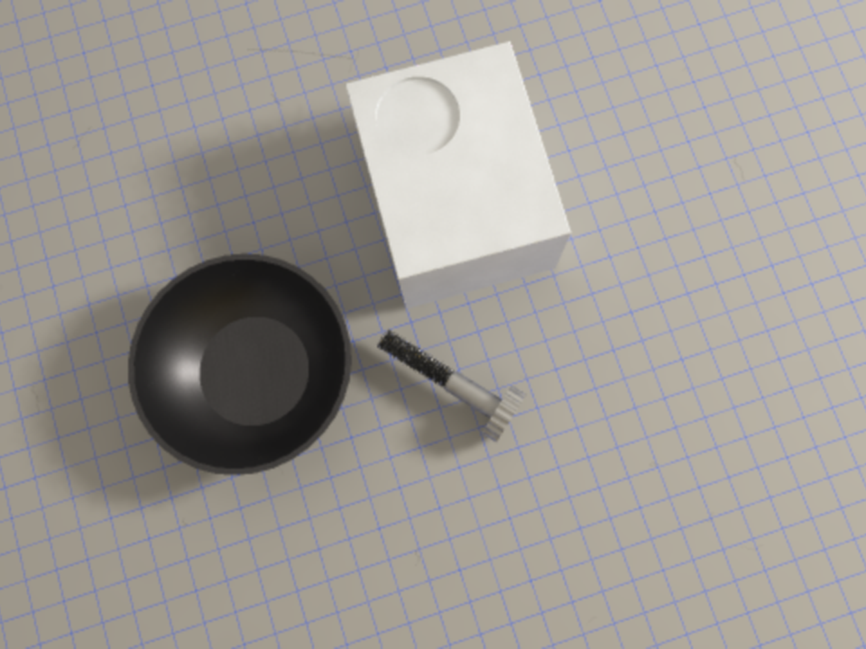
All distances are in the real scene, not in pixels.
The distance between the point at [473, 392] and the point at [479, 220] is 3.4 inches.
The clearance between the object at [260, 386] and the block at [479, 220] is 1.2 inches.
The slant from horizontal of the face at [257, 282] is 56 deg.
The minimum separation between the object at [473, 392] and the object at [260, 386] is 0.7 inches.
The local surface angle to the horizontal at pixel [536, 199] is 0 deg.
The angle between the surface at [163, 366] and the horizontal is 54 deg.
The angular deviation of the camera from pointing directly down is 12 deg.
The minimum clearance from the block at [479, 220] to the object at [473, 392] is 0.6 inches.
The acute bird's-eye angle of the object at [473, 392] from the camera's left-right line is 33 deg.
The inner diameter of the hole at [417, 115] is 1.6 inches.
